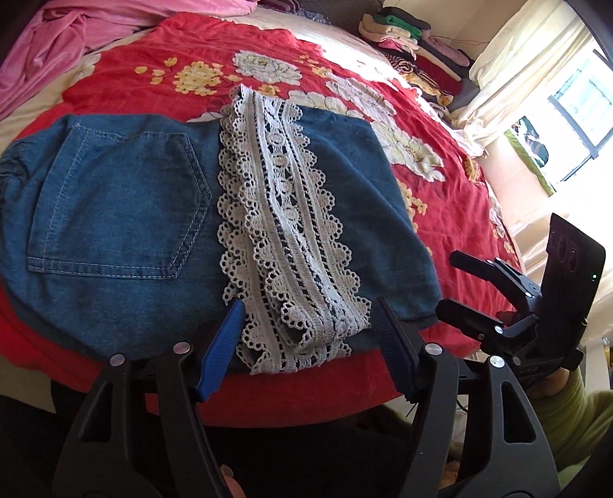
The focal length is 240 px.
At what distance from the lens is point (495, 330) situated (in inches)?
4.18

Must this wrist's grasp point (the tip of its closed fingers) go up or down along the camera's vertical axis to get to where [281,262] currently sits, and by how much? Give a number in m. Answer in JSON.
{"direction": "up", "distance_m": 0.024}

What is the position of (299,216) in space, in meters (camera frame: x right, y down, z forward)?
(-0.004, -0.018, 0.154)

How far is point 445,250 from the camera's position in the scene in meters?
0.243

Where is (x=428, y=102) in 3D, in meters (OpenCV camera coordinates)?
(0.955, -1.097, 1.406)

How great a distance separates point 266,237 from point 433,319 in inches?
5.52

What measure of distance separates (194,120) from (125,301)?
0.175 m

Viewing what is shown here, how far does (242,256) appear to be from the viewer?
0.133 m

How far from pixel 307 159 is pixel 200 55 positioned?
0.268 meters

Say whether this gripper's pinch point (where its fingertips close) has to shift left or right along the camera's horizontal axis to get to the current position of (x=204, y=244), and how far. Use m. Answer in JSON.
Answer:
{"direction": "left", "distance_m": 0.059}

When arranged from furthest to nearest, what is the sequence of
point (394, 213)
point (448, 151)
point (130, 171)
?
1. point (448, 151)
2. point (394, 213)
3. point (130, 171)

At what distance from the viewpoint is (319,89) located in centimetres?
30.5

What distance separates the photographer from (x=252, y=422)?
0.123m

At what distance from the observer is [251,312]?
0.403ft

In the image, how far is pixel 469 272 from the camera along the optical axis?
206 mm

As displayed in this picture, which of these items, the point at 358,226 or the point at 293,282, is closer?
the point at 293,282

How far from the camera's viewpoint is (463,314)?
0.128m

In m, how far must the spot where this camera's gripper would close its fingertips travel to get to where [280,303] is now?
0.017

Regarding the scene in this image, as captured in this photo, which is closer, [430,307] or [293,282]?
[293,282]

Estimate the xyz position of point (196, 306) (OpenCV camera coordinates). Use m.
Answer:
(-0.059, 0.034, 0.115)

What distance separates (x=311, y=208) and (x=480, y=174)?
53.9 centimetres

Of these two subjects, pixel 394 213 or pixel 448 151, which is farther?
pixel 448 151

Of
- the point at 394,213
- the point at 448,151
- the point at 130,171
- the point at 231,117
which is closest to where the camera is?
the point at 130,171

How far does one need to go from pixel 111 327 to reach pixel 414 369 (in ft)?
0.448

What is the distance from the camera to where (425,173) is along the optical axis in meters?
0.306

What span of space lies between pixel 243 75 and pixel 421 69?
5.871 ft

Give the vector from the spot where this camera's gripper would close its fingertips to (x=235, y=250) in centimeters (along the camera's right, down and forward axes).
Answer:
(-4.1, -3.1, 0.3)
